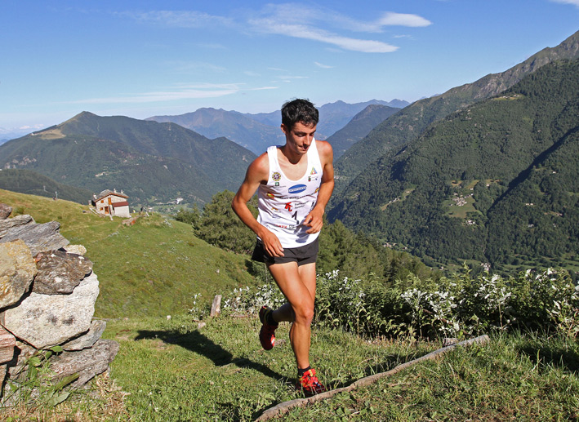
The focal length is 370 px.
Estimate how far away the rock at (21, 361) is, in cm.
344.1
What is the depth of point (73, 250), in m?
4.598
